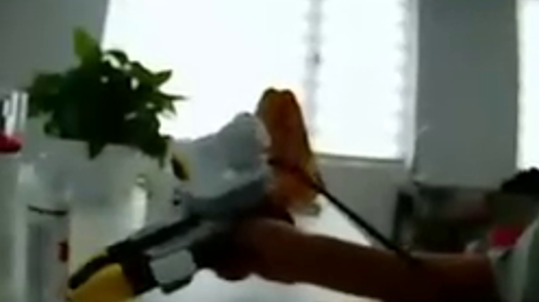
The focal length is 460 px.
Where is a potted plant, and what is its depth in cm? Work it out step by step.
Position in the image: (101, 105)
Endpoints: (54, 72), (159, 167)
Size in the image = √((159 − 54)² + (167 − 72)²) = 142 px
Physical size ≈ 32.1 cm
Depth = focal length × physical size / size in the image = 460 × 32.1 / 142 = 104.0 cm
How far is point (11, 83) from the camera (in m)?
2.53
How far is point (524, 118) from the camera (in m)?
2.18
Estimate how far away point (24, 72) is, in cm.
253.3
